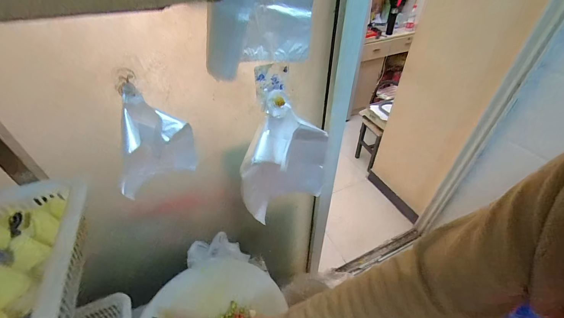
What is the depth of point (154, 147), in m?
0.432
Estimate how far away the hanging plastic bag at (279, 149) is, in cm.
60.3
